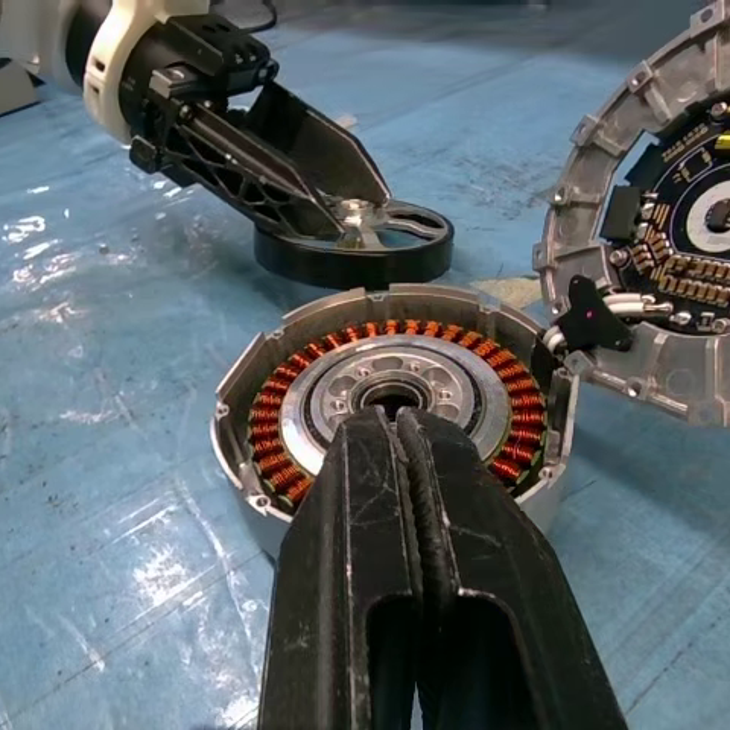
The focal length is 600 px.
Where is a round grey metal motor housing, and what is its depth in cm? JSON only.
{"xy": [425, 303], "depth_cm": 18.2}
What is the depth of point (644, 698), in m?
0.120
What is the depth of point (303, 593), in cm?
6.2
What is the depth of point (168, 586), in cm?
15.6
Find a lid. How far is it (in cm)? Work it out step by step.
Location: (688, 250)
Edges: (672, 41), (672, 412)
Apparent size = 412 - 41 = 371 px
Physical size ≈ 8.2 cm
Depth = focal length · physical size / apparent size = 600 · 8.2 / 371 = 13.3 cm
